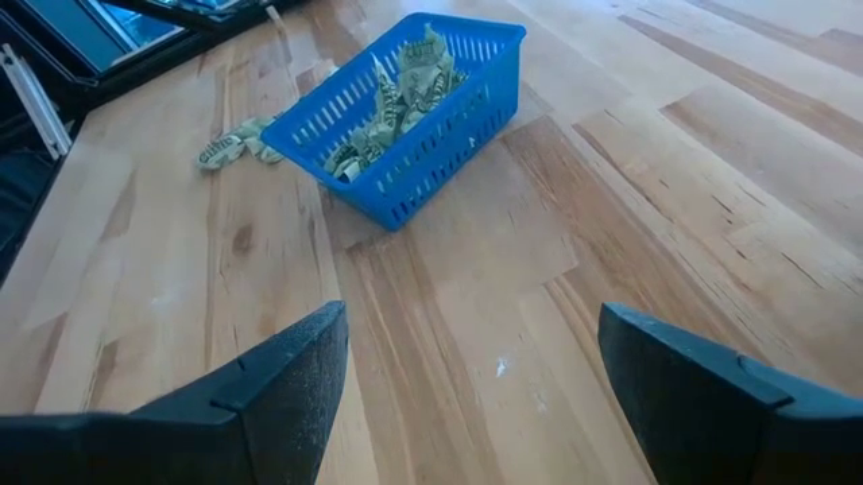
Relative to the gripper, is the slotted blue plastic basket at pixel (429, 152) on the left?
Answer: Yep.
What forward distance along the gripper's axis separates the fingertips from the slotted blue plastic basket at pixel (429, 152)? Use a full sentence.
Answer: Looking down the gripper's axis, the fingertips are behind the slotted blue plastic basket at pixel (429, 152) by 7 inches.
